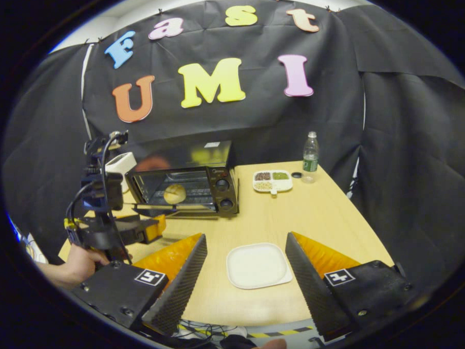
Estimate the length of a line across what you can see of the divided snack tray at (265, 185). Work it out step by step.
Physical span ≈ 15.2 cm
Opposite edges: (252, 182), (292, 182)
Apparent span = 292 - 252 = 40 px
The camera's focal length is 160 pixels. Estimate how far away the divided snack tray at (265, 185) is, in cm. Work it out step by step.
Distance from the camera = focal length · physical span / apparent span = 160 · 15.2 / 40 = 60.8 cm
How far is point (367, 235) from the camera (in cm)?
33.6
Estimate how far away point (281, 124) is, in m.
0.853
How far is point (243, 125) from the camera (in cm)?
85.8
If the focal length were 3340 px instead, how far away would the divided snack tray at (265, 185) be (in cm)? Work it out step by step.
Distance from the camera = focal length · physical span / apparent span = 3340 · 15.2 / 40 = 1269.2 cm
